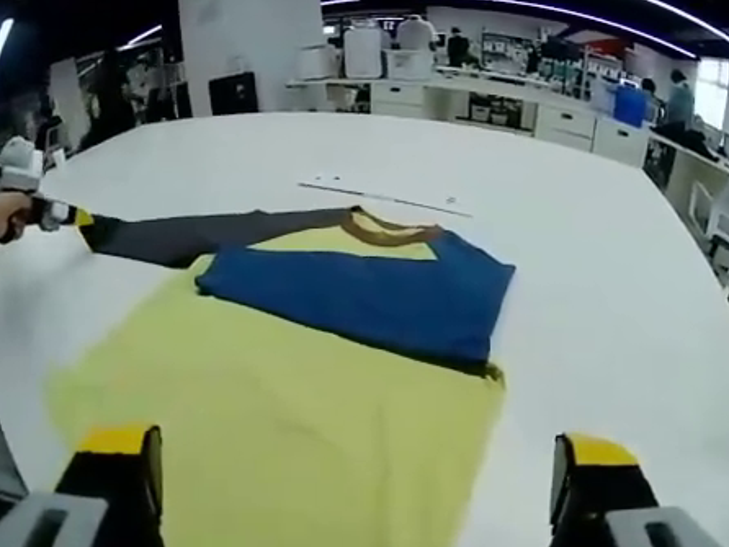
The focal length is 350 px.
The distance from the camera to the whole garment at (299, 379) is 25.2 cm.
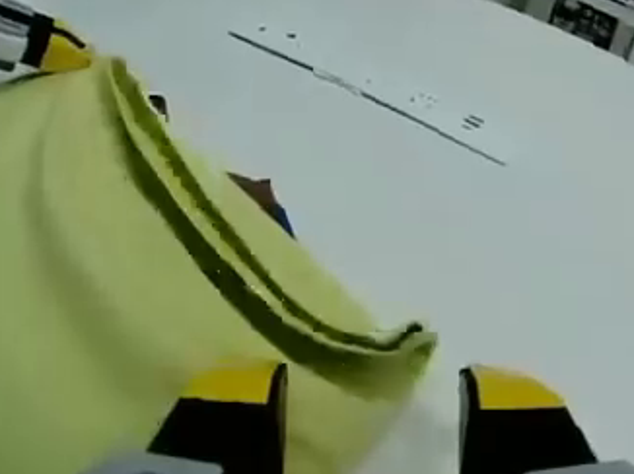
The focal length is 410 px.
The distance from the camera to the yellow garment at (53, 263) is 14.5 cm.
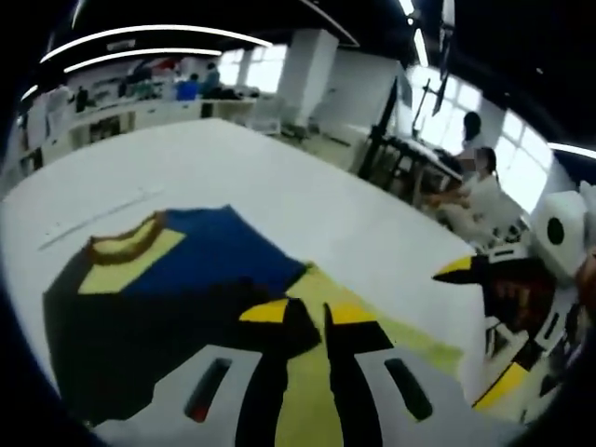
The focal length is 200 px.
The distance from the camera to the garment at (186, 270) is 17.3 cm.
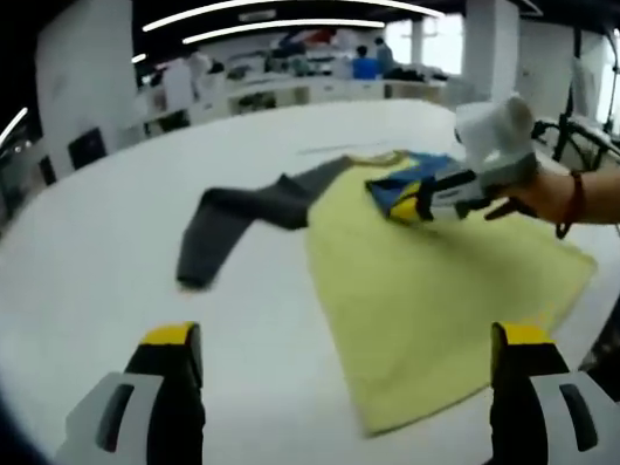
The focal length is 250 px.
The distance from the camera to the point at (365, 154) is 49.4 cm.
